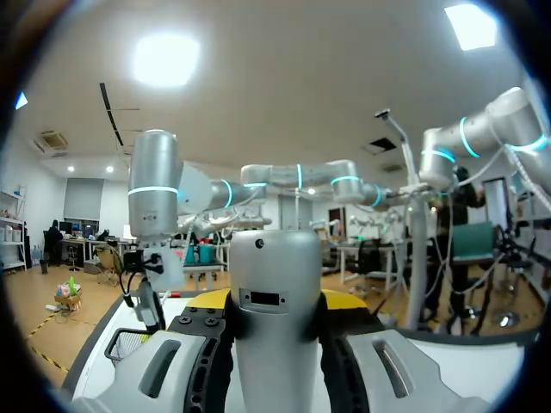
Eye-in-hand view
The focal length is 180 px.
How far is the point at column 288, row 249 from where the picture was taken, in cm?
8.0 centimetres

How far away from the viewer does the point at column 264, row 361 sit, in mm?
73 millimetres

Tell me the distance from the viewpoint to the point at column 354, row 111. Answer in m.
2.119 metres

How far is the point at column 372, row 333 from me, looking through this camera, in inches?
2.1 inches

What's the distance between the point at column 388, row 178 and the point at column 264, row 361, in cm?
530.1 centimetres

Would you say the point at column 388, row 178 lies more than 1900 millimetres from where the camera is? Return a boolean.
true

